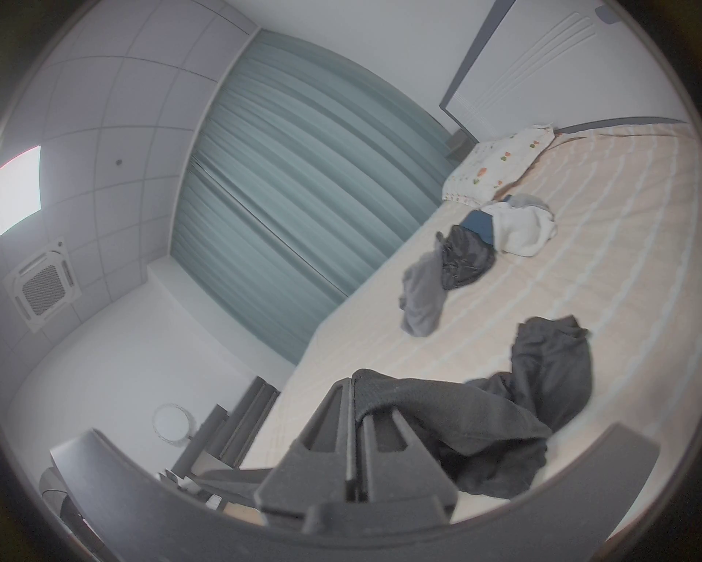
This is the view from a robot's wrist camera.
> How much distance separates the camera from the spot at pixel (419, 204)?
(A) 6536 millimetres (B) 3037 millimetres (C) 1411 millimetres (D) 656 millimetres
C
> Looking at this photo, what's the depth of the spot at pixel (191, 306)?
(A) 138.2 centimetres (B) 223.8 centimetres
B
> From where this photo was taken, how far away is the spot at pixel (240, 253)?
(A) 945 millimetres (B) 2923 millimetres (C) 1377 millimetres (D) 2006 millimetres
D
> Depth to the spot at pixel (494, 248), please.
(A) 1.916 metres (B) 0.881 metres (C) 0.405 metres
C
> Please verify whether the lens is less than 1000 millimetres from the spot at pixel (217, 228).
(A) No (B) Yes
A
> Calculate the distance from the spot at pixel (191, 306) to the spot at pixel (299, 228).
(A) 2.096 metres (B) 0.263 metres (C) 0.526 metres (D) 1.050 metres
A
